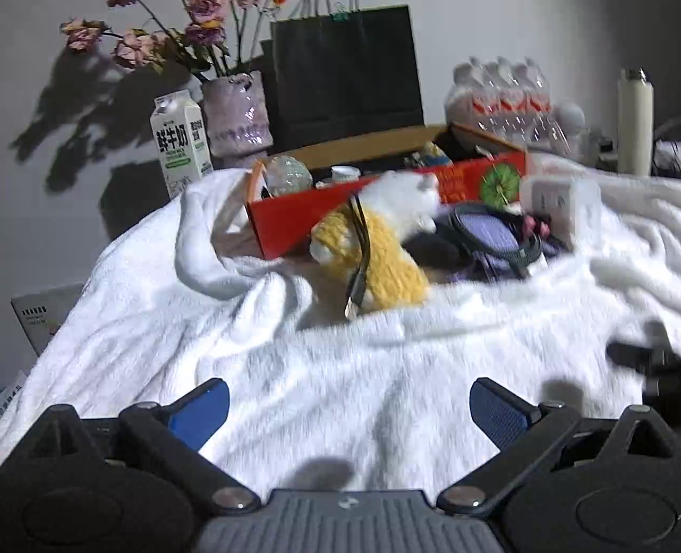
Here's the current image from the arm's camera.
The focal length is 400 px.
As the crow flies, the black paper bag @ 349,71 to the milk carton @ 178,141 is 0.319m.
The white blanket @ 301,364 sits 0.261m from the camera.
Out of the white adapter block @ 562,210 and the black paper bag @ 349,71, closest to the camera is the white adapter block.
